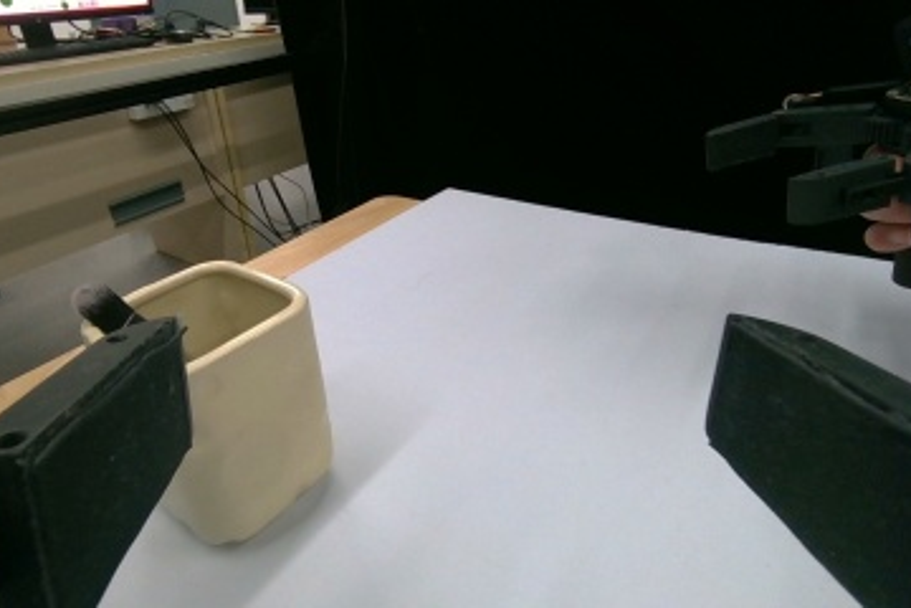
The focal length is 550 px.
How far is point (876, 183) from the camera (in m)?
0.24
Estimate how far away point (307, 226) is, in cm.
206.9
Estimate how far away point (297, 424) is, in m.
0.26
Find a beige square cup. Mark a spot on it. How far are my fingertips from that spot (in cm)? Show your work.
Where the fingertips would meet: at (437, 335), depth ≈ 11.2 cm
Beige square cup: at (259, 457), depth ≈ 24.2 cm
Forward = object depth - fingertip depth = 24.2 - 11.2 = 13.0 cm
Right of the fingertips ≈ -6.6 cm
Down from the fingertips ≈ 6.1 cm
Distance = sqrt(forward^2 + right^2 + down^2) = sqrt(13.0^2 + (-6.6)^2 + 6.1^2) = 15.8 cm
